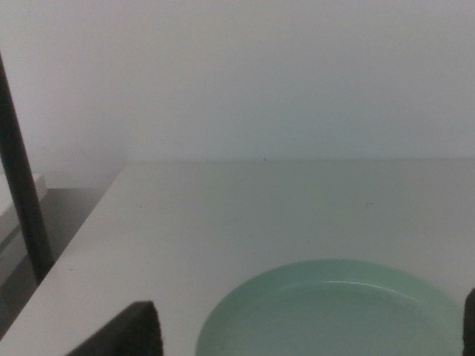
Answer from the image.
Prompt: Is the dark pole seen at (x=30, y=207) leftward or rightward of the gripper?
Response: Left.

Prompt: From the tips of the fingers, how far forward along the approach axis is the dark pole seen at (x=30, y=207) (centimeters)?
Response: 30.5 centimeters.

